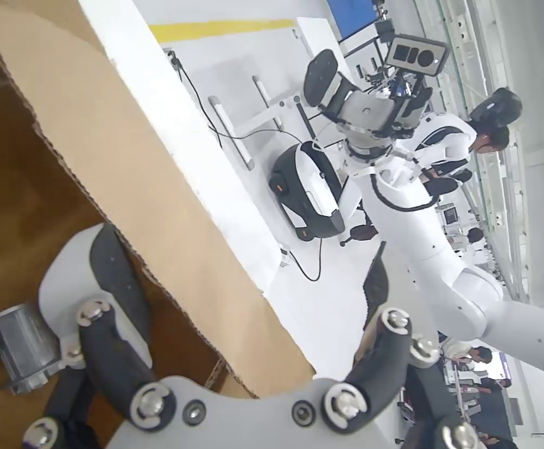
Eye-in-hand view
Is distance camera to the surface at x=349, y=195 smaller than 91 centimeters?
No.
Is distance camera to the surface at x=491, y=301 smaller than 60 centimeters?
Yes.
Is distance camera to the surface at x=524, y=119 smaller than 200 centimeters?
No.
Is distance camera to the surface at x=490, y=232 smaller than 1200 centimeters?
Yes.
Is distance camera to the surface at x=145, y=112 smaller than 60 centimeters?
Yes.
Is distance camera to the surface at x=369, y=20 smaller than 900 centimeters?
Yes.
